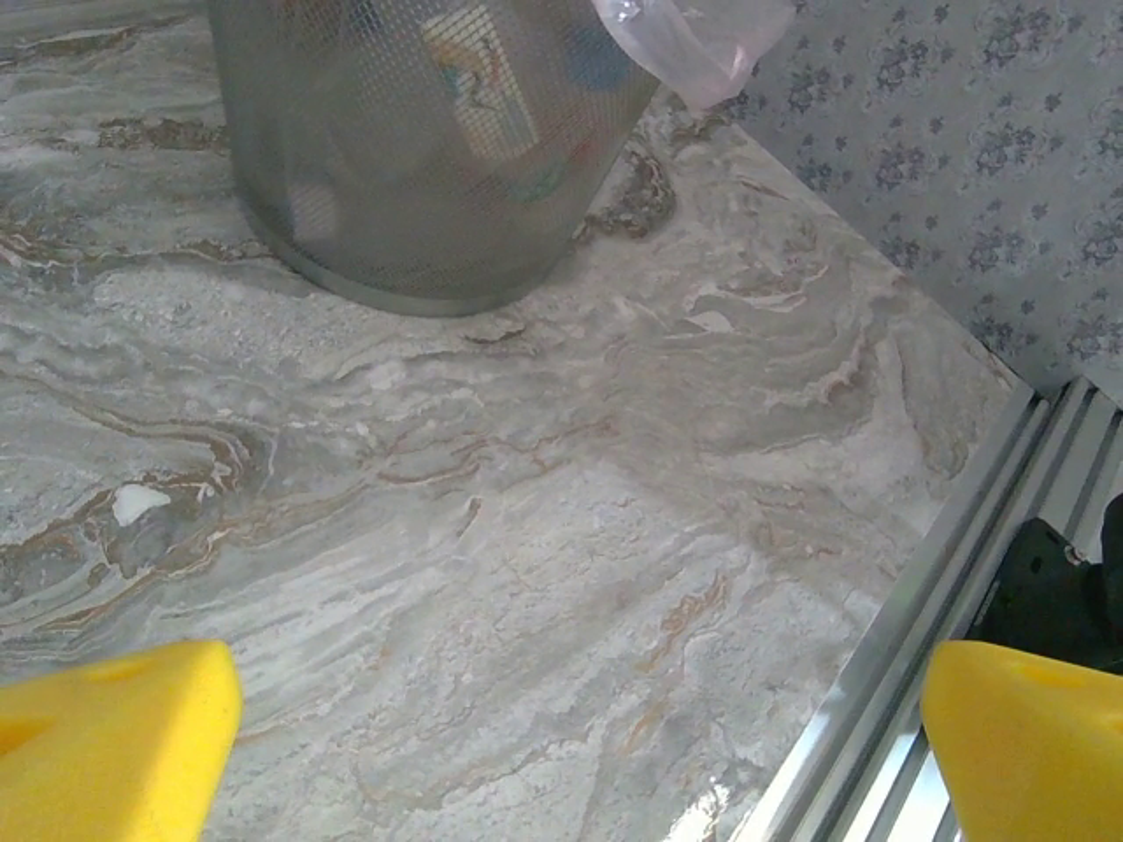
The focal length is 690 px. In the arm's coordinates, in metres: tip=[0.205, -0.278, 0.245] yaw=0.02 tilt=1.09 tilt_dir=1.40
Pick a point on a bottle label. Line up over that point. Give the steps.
Bottle label: at (462, 39)
Spot straight below the gripper: (388, 821)
Offset right in the image ≈ -0.029 m (measured in the arm's xy plane; from this camera angle, the point appears right of the landing spot)
Offset up in the image ≈ 0.252 m
Image right, in the arm's axes = (cos(yaw), sin(yaw)) = (cos(0.02), sin(0.02)) = (1.000, 0.020)
Image up, in the arm's axes = (-sin(yaw), cos(yaw)) = (-0.020, 1.000)
Move = offset right × image right + offset up × image up = -0.029 × (1.000, 0.020) + 0.252 × (-0.020, 1.000) = (-0.034, 0.251) m
Target = tip + move = (0.205, -0.278) + (-0.034, 0.251) = (0.171, -0.027) m
Length of the move = √((-0.034)² + 0.251²) = 0.253 m
Lined up already (within 0.02 m)? 0.253 ≥ 0.02, so no
